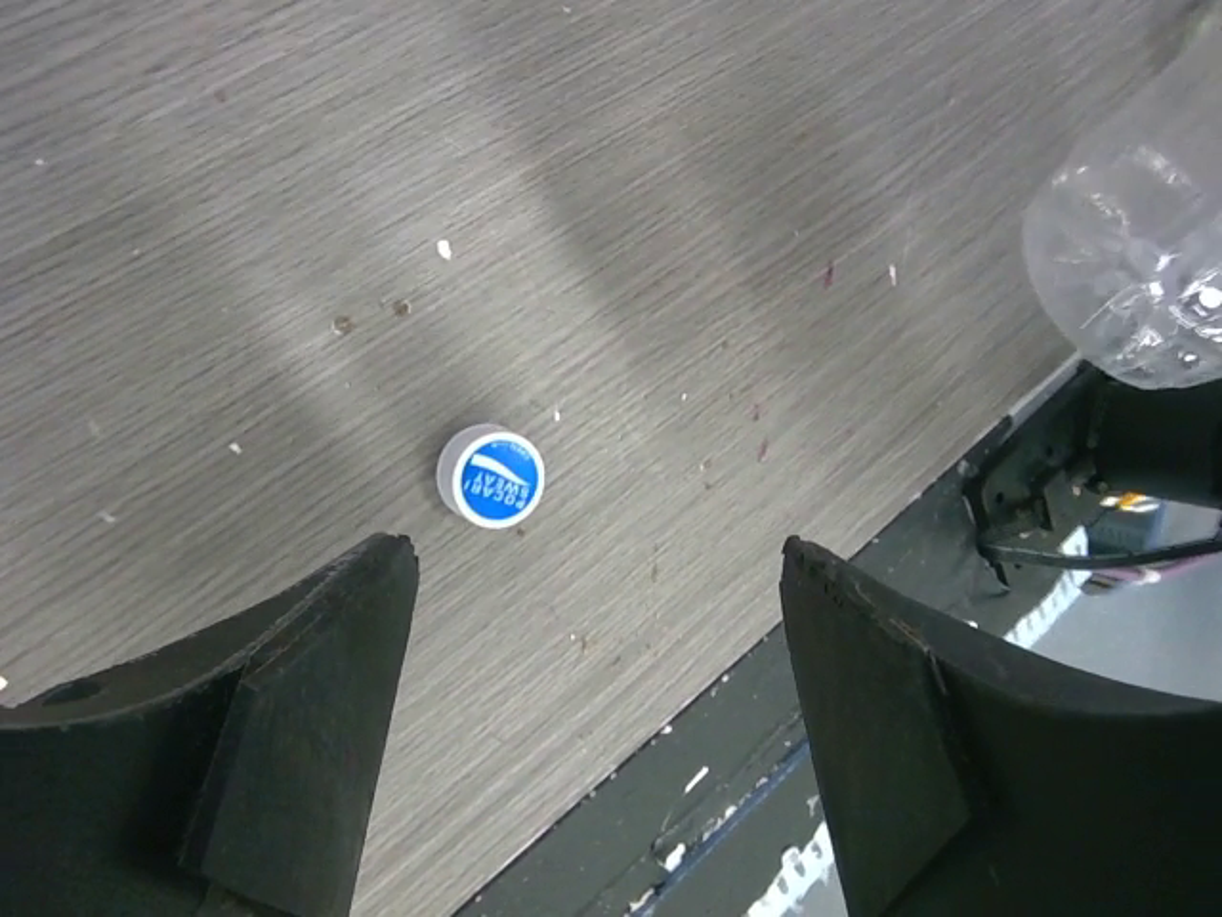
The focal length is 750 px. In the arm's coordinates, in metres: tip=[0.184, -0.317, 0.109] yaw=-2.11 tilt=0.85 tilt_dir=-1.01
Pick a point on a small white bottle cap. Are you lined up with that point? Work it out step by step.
Small white bottle cap: at (489, 469)
Going straight down, the gripper lands at: (470, 490)
Gap right in the picture ≈ 0.006 m
Gap up in the picture ≈ 0.006 m
Picture right, in the arm's axes = (cos(yaw), sin(yaw)) = (cos(-2.11), sin(-2.11)) = (-0.513, -0.858)
Picture up, in the arm's axes = (-sin(yaw), cos(yaw)) = (0.858, -0.513)
Move = gap right × picture right + gap up × picture up = 0.006 × (-0.513, -0.858) + 0.006 × (0.858, -0.513) = (0.002, -0.008) m
Goal = tip + move = (0.184, -0.317) + (0.002, -0.008) = (0.186, -0.325) m
Distance to move = √(0.002² + (-0.008)²) = 0.008 m
Lined up (within 0.02 m)? 0.008 < 0.02, so yes
